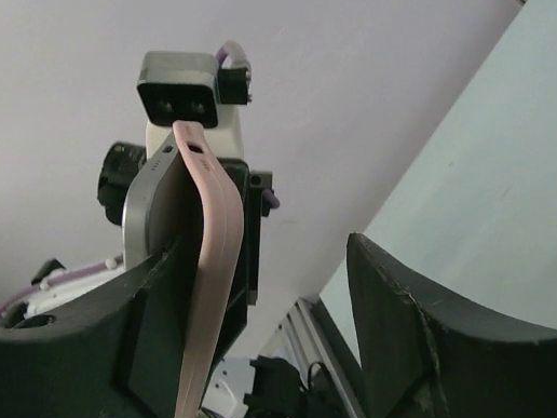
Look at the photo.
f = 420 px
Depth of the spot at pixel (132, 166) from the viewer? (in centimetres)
32.3 centimetres.
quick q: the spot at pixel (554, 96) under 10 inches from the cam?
No.
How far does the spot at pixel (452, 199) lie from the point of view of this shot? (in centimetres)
60.4 centimetres.
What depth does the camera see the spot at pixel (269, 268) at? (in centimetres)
84.5 centimetres.
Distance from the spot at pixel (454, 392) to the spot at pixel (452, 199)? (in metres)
0.587 metres.
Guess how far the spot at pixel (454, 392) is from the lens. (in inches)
2.4 inches.
